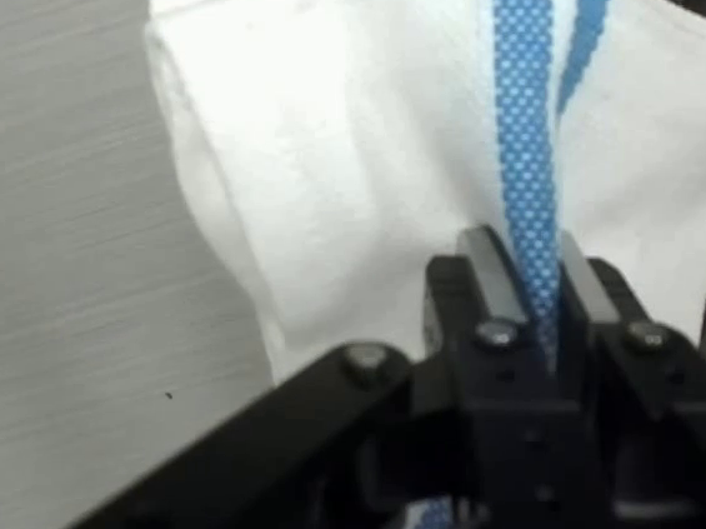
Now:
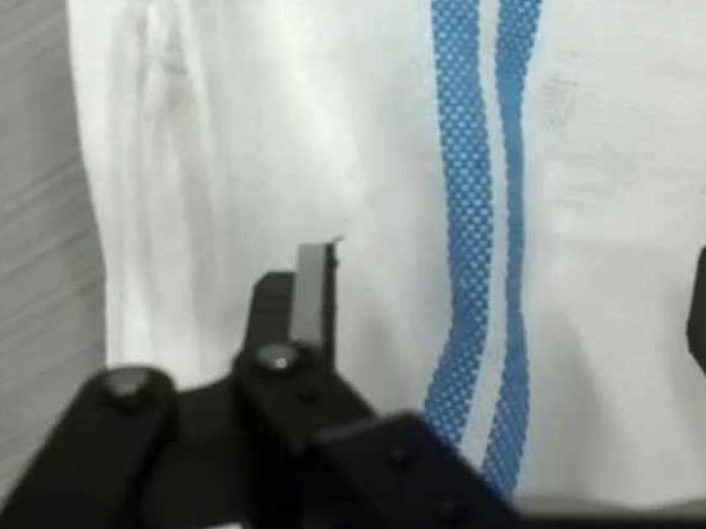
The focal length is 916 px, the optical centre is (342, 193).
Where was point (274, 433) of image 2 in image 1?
on the gripper
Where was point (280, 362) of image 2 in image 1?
on the gripper
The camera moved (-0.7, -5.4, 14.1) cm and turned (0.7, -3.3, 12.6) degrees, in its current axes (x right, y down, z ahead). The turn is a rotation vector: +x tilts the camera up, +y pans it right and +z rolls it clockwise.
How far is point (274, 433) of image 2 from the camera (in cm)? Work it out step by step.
Same point in image 1: it moves with the camera, so can't triangulate
Estimated depth ~ 10.8 cm
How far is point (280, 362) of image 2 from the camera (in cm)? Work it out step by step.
Same point in image 1: it moves with the camera, so can't triangulate
Estimated depth ~ 11.9 cm
